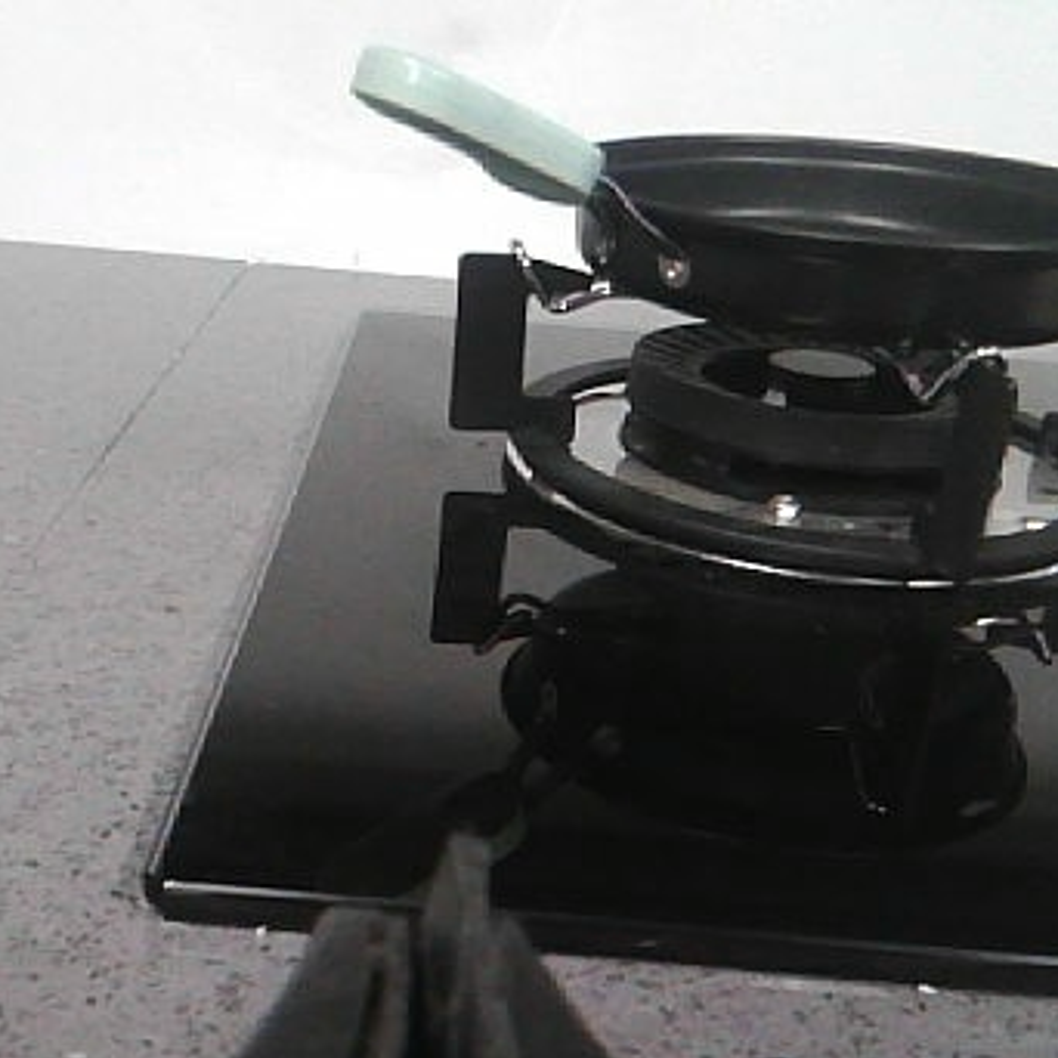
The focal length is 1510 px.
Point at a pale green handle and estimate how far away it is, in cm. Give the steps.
Location: (539, 156)
Edges: (356, 65), (594, 184)
Apparent size = sqrt((594 - 356)**2 + (184 - 65)**2) = 266 px
True size ~ 6.3 cm
Distance from the camera = focal length * true size / apparent size = 1510 * 6.3 / 266 = 35.8 cm
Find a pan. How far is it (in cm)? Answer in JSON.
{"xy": [815, 239], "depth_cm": 34.9}
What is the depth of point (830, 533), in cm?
38.4
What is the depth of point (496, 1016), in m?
0.100
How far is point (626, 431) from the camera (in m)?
0.446
